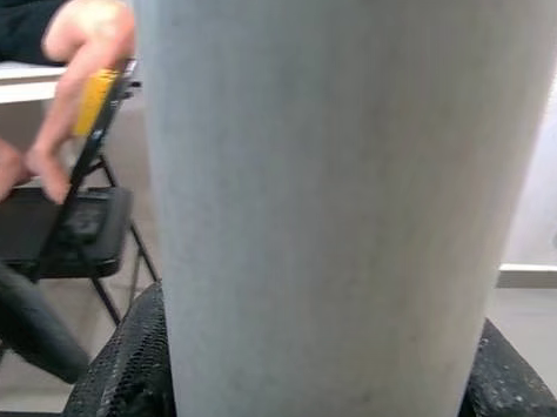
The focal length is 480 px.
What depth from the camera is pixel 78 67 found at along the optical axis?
0.95m

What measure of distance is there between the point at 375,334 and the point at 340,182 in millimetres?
18

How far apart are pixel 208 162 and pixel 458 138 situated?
25 millimetres

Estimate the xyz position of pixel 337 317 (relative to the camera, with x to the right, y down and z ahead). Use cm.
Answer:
(0.6, 1.2, 5.1)

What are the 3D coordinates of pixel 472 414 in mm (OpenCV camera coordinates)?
(25, 26, 60)

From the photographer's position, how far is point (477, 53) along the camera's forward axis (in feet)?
0.15

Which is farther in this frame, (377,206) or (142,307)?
(142,307)

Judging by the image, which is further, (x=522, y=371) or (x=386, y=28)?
(x=522, y=371)

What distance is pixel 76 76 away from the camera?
94.8 cm

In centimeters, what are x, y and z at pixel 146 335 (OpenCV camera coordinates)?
(-1.9, 1.9, 6.7)

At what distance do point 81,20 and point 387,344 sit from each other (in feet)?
3.55

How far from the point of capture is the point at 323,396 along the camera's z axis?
51mm

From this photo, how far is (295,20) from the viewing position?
0.137ft

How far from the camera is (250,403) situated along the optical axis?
0.05 metres

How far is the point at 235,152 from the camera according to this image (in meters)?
0.05

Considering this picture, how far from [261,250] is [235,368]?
0.01 metres

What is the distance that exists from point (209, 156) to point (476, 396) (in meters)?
0.05

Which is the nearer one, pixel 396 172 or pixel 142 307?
pixel 396 172

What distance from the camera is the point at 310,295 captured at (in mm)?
50

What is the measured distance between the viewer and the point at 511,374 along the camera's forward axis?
63 millimetres

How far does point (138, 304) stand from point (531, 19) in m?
0.07
